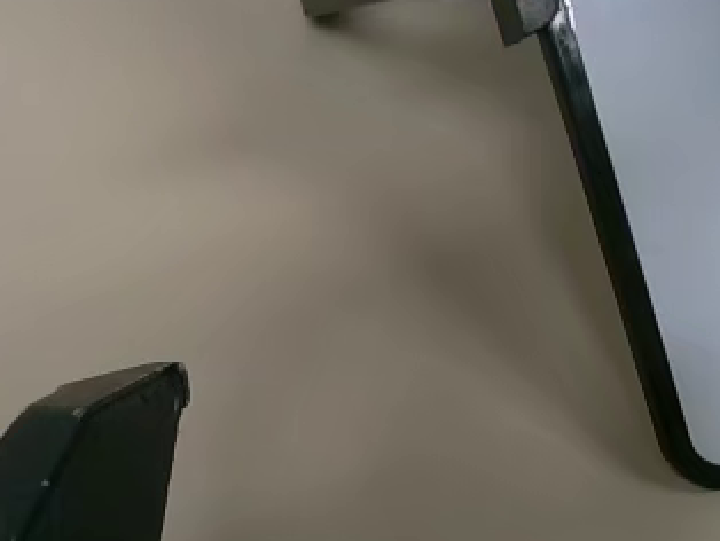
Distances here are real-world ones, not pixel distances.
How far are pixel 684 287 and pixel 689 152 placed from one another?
23 millimetres

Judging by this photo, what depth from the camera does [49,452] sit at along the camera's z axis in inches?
2.85

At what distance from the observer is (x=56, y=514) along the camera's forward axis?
0.226 ft

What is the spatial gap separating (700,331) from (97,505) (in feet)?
0.361

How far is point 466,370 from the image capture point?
0.519 ft

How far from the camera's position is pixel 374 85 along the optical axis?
16.6cm

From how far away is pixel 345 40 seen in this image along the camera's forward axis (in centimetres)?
16.7

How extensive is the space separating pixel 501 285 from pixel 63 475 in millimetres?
105

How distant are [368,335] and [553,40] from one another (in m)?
0.058

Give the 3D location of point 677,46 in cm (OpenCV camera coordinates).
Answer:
(5.2, -3.6, 14.6)

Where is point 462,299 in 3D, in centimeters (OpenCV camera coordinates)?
(1.8, 0.5, 16.1)

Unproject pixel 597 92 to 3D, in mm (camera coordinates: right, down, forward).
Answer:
(38, -28, 143)

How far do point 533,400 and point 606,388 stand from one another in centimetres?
1.4

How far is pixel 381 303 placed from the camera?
159mm

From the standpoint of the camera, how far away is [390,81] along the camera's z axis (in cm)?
16.7

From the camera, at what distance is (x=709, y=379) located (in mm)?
152

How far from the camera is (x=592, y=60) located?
0.142 metres

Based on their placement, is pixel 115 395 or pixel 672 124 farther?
pixel 672 124

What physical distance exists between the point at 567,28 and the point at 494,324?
52mm
